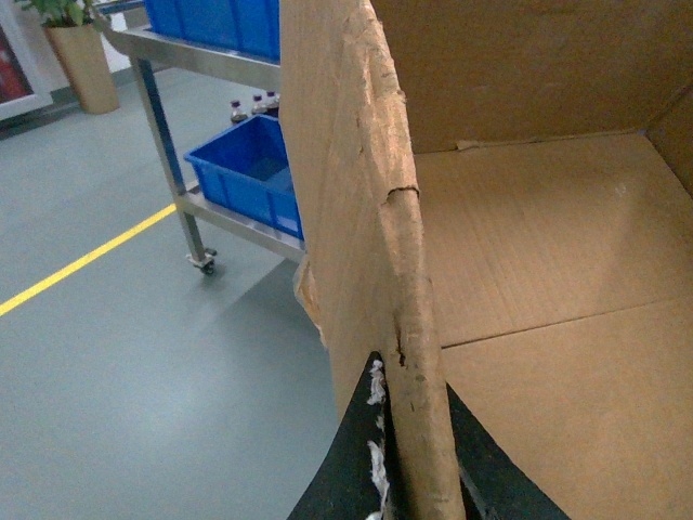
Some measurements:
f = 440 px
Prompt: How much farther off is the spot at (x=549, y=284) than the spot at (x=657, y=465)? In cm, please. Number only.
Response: 4.9

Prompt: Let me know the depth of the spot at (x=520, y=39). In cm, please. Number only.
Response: 25.2

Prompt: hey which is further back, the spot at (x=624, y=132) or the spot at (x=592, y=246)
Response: spot at (x=624, y=132)

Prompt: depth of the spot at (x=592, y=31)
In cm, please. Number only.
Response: 25.9

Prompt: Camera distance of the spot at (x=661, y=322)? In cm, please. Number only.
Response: 28.8

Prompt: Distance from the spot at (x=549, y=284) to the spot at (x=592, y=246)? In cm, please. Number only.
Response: 5.2

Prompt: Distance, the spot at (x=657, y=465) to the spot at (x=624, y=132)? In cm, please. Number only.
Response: 26.1

